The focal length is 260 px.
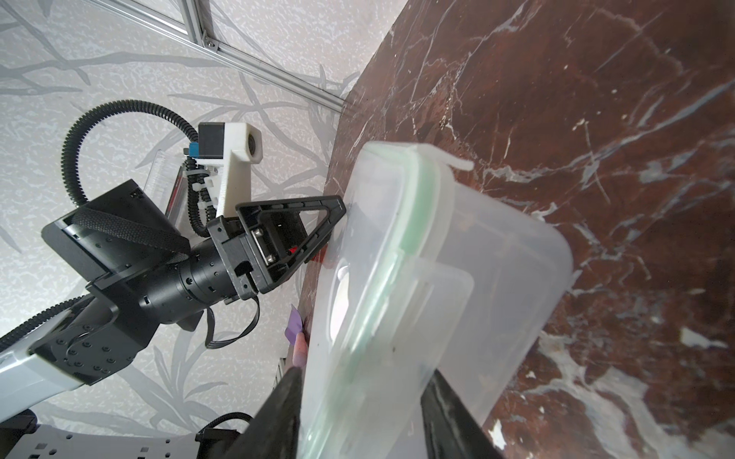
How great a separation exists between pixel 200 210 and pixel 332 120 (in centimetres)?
64.3

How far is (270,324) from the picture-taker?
0.74 meters

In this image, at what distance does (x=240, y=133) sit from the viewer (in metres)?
0.23

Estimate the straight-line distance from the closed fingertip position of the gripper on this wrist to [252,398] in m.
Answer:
0.79

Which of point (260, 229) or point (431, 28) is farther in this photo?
point (431, 28)

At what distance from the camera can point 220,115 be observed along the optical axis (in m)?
0.70

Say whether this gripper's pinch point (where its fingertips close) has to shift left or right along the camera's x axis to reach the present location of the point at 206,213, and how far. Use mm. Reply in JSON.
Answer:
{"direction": "left", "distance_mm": 144}

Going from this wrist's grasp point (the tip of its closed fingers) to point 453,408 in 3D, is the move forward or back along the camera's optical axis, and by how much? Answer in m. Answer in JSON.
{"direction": "back", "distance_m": 0.023}

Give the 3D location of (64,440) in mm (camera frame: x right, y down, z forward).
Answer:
(-363, 241, 317)

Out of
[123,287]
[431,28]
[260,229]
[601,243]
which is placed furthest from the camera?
[431,28]

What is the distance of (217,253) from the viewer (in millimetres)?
226

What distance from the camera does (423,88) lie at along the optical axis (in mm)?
311

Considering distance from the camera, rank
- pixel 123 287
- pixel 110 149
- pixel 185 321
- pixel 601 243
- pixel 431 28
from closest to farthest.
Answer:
pixel 601 243
pixel 123 287
pixel 185 321
pixel 431 28
pixel 110 149

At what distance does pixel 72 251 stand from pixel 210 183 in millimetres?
110

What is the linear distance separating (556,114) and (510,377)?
0.14m

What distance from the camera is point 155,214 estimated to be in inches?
8.88

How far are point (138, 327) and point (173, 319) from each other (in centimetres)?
2.6

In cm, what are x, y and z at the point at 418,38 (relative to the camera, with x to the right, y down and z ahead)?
(8.3, -24.9, 35.8)

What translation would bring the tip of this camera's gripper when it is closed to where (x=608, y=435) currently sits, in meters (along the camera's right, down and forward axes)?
(0.097, 0.024, 0.006)

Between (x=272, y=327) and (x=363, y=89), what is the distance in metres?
0.63

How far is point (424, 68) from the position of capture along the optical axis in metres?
0.32

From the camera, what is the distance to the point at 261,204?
0.20 m

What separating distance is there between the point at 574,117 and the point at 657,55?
0.110ft

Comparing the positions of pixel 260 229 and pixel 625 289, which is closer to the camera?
pixel 625 289

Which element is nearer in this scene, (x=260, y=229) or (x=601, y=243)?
(x=601, y=243)

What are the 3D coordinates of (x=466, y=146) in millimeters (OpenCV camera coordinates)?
(90, -66, 217)

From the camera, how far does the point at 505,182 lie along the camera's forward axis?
0.17 meters
